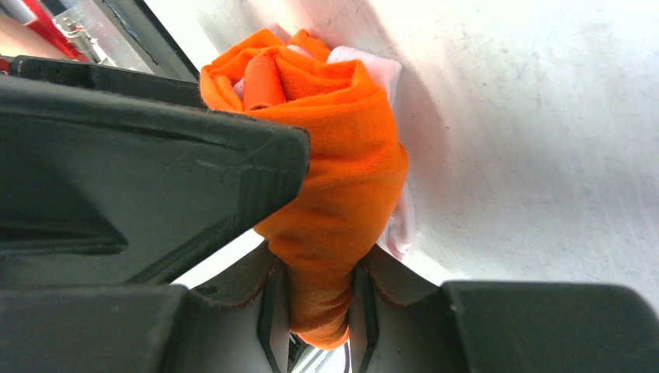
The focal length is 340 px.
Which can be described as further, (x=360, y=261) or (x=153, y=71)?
(x=153, y=71)

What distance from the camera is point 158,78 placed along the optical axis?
14.1cm

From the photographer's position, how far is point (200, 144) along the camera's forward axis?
2.18 inches

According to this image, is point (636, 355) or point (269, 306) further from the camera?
point (269, 306)

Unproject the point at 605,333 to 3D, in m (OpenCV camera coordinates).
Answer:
(0.026, 0.014, 0.031)

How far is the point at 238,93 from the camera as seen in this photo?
91 mm

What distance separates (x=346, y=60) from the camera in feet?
0.286

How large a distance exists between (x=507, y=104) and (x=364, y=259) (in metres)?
0.056

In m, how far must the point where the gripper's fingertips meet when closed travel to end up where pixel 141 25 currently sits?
0.224

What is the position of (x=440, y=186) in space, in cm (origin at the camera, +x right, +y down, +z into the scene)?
(3.4, 0.0, 10.1)

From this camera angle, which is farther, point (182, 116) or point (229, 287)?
point (229, 287)

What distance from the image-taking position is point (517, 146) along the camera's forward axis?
6.9 centimetres

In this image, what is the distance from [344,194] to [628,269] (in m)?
0.062

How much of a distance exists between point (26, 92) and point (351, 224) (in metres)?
0.069

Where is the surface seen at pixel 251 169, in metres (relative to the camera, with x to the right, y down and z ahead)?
(-0.013, -0.003, 0.058)

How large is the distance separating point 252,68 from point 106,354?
76 millimetres

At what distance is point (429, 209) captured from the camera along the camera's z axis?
0.117 m

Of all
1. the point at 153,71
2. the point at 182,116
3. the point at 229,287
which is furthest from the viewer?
the point at 153,71

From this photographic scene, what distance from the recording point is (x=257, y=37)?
105mm

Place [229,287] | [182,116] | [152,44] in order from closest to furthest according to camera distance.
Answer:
[182,116]
[229,287]
[152,44]

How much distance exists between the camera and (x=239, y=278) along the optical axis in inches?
3.24

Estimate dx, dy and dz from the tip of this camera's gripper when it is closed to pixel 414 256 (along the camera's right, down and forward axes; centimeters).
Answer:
(4.4, 1.5, 0.9)

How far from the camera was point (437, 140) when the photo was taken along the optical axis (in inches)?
3.44

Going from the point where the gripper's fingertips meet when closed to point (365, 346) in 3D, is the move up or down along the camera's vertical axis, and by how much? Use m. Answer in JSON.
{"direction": "down", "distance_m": 0.019}

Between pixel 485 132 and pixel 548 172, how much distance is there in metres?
0.015

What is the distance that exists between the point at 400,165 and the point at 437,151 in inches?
0.46

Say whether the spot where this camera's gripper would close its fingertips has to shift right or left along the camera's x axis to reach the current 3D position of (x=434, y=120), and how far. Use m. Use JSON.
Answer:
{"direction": "right", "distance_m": 0.029}
